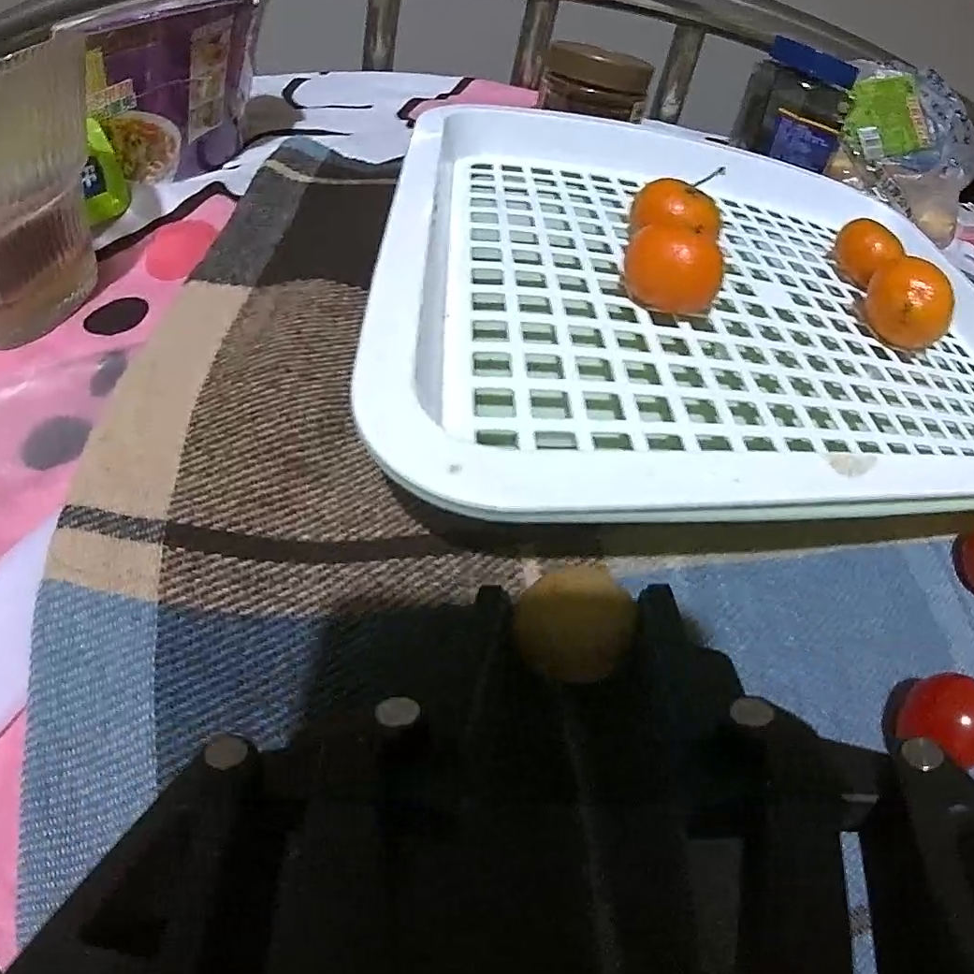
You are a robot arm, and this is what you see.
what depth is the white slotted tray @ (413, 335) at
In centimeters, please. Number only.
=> 13.3
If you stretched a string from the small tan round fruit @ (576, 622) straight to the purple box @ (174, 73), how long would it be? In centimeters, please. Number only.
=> 31.0
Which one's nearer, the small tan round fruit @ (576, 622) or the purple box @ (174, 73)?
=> small tan round fruit
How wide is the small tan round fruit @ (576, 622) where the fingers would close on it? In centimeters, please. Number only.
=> 2.5
